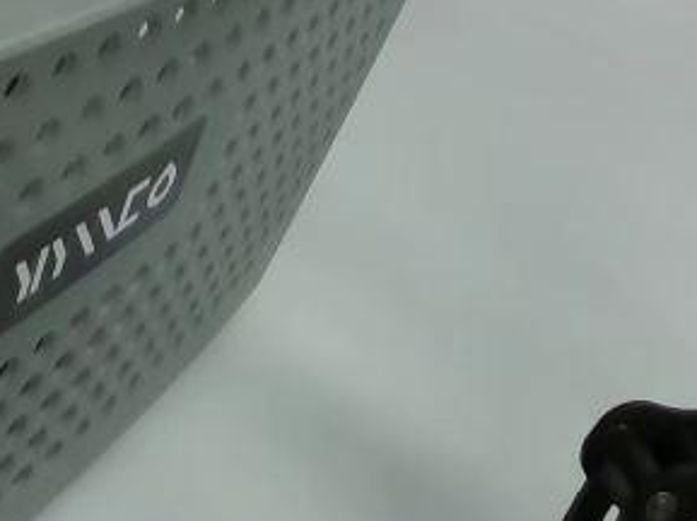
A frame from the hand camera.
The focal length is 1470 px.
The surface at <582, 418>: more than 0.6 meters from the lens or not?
No.
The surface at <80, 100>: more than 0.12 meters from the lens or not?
Yes.
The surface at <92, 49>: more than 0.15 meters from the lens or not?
Yes.
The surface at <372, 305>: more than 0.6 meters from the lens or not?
No.
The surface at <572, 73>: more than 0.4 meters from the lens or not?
Yes.
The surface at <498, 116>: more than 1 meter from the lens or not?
No.
